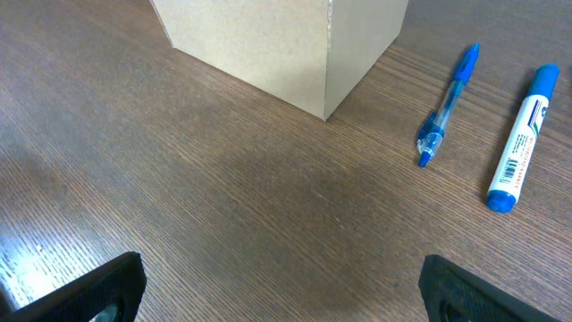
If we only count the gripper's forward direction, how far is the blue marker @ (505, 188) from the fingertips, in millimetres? 84 millimetres.
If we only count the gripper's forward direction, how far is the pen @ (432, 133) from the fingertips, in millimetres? 131 millimetres.
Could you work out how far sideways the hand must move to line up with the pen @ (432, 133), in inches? Right 4.3 inches.
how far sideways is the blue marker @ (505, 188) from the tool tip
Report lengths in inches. Right 5.4 inches.
